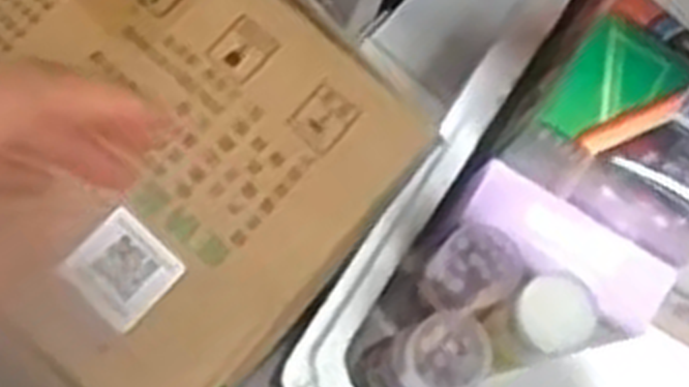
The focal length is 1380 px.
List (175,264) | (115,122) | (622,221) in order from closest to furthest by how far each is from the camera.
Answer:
1. (115,122)
2. (175,264)
3. (622,221)

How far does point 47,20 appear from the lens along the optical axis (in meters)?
0.575

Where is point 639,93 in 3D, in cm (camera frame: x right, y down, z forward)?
(12.2, -4.2, 58.7)

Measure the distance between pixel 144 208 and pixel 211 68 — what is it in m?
0.067

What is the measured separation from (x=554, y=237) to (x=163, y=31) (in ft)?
0.691

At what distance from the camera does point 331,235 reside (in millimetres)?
580

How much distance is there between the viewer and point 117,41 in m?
0.579

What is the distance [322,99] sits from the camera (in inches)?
23.22

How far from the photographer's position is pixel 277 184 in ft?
1.896

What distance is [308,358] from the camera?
66.5 cm

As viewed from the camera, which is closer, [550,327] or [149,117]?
[149,117]

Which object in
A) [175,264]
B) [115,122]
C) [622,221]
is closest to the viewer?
[115,122]

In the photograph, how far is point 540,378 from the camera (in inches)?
29.84

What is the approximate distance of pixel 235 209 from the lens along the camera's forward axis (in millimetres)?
571

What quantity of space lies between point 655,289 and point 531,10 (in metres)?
0.155

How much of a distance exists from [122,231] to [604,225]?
0.233m

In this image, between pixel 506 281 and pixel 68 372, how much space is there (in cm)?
19.2

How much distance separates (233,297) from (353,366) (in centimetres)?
13.8

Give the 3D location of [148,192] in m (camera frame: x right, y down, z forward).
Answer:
(-0.081, 0.000, 0.565)

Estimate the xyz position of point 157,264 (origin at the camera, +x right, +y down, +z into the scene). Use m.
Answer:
(-0.076, 0.029, 0.559)

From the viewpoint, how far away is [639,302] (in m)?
0.659

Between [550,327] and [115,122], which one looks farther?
[550,327]
